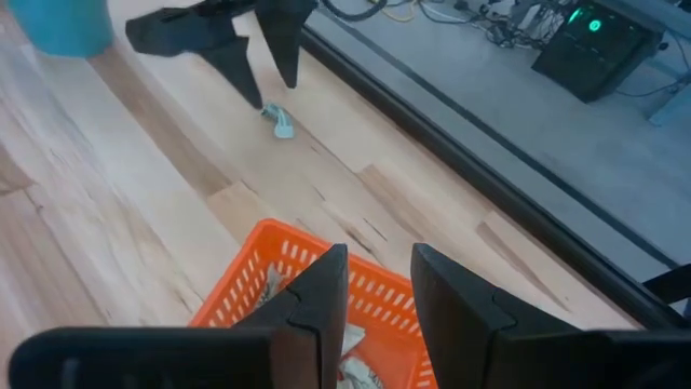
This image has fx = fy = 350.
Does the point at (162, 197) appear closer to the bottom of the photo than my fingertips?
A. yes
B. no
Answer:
B
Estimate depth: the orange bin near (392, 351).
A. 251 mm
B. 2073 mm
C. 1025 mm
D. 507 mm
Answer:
A
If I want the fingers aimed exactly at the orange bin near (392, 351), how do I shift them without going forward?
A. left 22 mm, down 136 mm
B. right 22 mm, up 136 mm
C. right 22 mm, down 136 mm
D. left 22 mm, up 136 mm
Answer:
C
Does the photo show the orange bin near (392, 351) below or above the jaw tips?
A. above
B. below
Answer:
B
